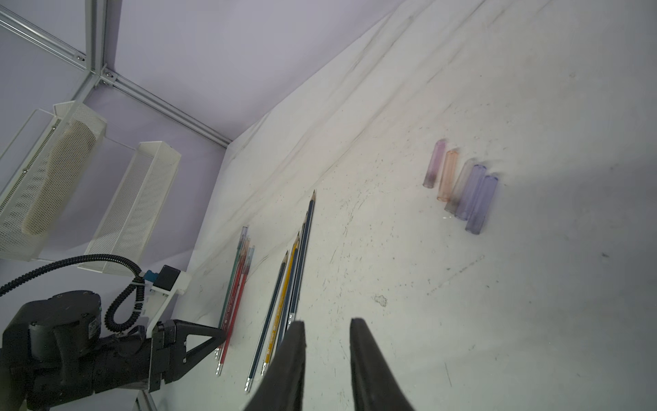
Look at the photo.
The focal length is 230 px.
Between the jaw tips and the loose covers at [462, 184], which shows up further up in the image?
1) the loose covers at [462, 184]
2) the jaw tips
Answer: 1
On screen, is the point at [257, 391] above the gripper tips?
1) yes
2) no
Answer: 2
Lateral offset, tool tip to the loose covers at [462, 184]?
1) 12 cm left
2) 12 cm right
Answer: 2
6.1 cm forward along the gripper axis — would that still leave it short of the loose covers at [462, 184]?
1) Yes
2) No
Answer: 1
